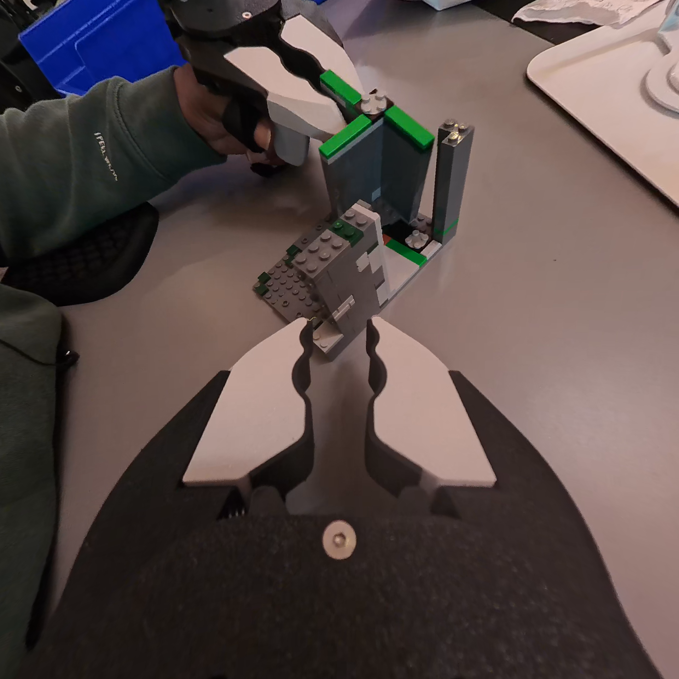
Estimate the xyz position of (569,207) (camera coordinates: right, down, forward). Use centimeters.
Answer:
(15.5, -8.9, 19.2)

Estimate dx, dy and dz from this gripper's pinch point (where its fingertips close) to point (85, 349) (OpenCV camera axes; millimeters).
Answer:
(-228, 18, 111)

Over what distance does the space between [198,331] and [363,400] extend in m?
0.148

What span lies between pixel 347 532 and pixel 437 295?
6.56 inches

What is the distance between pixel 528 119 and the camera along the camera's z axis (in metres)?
0.233

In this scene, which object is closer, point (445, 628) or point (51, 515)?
point (445, 628)

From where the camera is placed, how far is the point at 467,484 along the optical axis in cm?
6.2

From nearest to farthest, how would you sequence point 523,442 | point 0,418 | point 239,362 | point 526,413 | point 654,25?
point 523,442
point 239,362
point 526,413
point 0,418
point 654,25

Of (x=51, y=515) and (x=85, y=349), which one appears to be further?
(x=85, y=349)

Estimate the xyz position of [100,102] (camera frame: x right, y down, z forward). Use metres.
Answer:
(-0.202, -0.200, 0.241)

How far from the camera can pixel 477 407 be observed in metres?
0.080

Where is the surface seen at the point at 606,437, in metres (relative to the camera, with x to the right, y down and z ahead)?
(0.130, 0.048, 0.138)

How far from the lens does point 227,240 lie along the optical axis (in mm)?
267

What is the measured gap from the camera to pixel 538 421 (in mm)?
148

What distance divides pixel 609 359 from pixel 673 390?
27 mm

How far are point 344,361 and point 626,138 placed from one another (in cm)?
24.9

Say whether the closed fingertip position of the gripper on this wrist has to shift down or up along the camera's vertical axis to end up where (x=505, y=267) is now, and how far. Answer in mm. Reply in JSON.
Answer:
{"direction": "up", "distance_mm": 39}

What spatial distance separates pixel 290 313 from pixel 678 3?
36.6cm

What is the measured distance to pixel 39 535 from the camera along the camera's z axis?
0.589 ft

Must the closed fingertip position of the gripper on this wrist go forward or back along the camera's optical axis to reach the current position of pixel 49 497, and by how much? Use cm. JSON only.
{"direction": "forward", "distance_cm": 5.0}

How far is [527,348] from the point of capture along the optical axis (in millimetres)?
164

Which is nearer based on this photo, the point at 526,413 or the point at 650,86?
the point at 526,413

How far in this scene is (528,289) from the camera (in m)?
0.177

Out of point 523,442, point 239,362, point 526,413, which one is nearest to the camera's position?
point 523,442

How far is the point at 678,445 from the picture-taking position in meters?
0.131

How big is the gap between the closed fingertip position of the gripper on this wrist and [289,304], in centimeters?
8.2

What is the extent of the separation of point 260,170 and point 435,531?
32.2 centimetres
